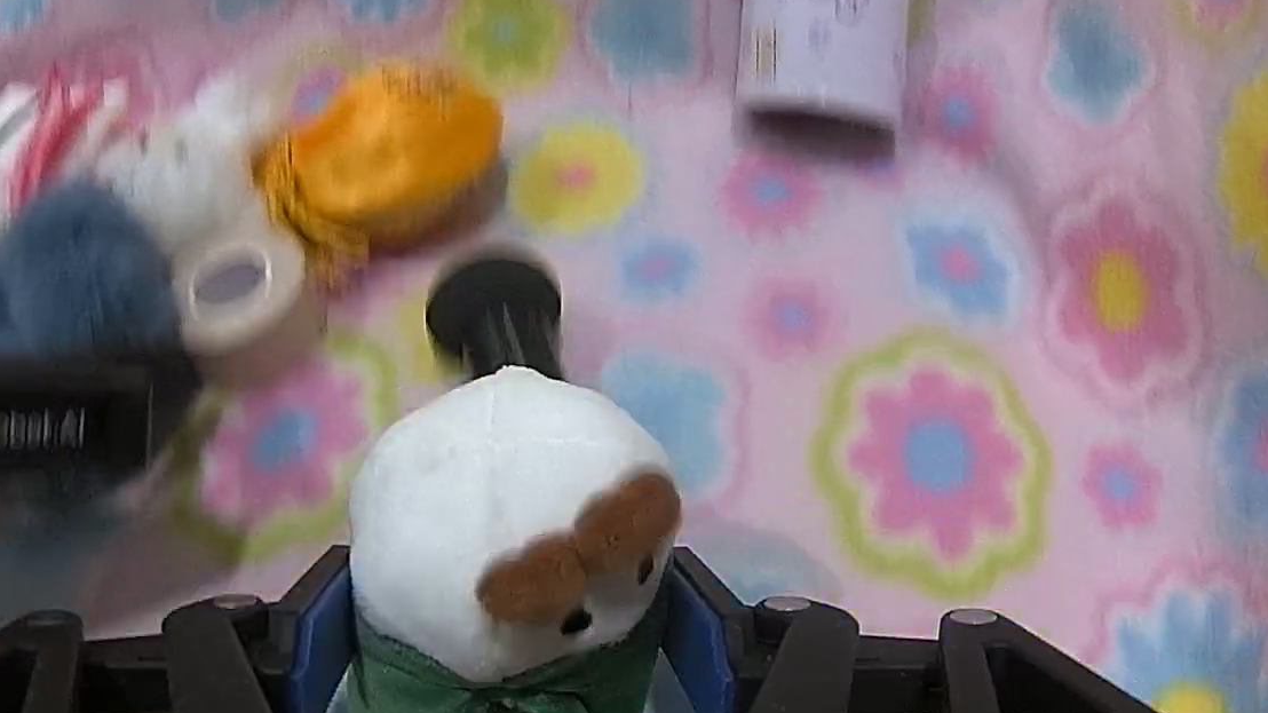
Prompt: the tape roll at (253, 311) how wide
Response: Around 4.1 centimeters

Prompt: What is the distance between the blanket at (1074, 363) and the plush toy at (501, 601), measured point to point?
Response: Around 20.7 centimeters

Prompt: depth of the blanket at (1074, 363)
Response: Around 21.9 centimeters

